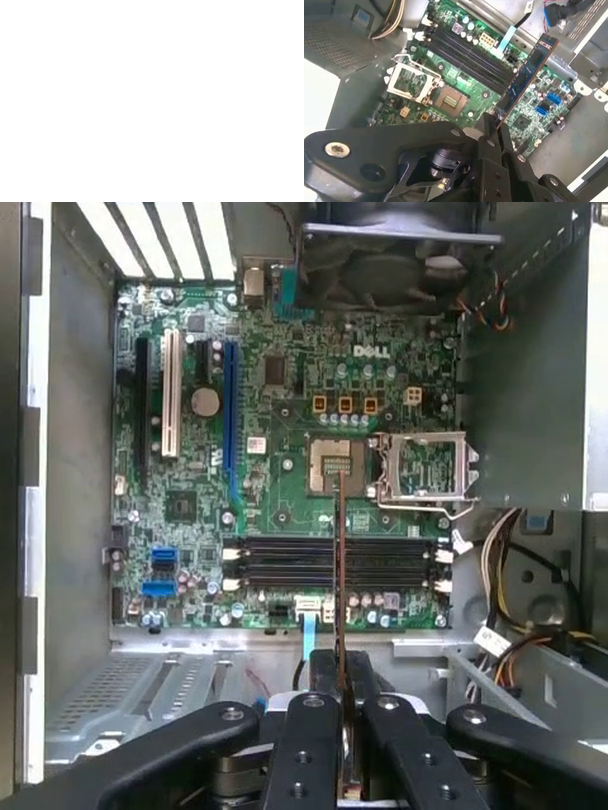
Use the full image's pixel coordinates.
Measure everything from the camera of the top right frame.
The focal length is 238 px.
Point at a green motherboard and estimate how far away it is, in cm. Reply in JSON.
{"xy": [443, 76], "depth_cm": 34.3}
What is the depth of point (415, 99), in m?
0.35
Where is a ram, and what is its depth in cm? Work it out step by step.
Location: (526, 76)
Opposite edges: (497, 118), (551, 37)
Span in the image = √((551 − 497)² + (118 − 37)²) = 97 px
Real span ≈ 5.8 cm
Distance = focal length × real span ÷ span in the image = 238 × 5.8 ÷ 97 = 14.2 cm
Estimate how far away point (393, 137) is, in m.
0.09
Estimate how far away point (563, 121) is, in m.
0.36
